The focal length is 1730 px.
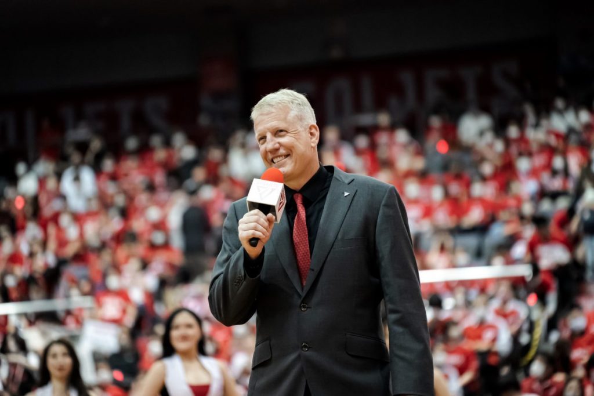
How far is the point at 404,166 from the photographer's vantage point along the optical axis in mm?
24859

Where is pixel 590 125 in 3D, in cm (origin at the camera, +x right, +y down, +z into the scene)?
(416, -103, 2459)

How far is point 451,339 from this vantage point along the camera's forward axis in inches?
593

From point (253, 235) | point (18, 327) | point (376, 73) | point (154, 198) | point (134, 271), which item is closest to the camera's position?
point (253, 235)

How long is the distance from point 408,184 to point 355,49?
10.8 m

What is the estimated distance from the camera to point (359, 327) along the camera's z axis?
484cm

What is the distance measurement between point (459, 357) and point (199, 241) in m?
9.08

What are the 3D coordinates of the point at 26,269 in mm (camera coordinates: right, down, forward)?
(-3383, 901, 21719)

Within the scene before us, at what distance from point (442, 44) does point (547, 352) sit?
20.2m

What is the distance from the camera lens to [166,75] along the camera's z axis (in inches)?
1409

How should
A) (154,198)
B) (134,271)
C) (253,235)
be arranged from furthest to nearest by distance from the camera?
(154,198) → (134,271) → (253,235)

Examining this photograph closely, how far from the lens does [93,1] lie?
99.8 feet

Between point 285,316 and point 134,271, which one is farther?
point 134,271

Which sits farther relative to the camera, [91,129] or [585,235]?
[91,129]

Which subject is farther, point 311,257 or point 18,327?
point 18,327

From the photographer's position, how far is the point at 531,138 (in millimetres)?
25016

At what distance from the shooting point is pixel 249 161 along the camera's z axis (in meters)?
26.6

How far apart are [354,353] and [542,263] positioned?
12.1 metres

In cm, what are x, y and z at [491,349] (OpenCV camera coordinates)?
(160, 124, 1425)

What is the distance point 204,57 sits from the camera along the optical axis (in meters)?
34.3

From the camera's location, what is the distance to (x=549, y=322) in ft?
49.0

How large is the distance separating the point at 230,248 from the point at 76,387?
5.61 m

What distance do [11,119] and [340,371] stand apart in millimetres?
32080
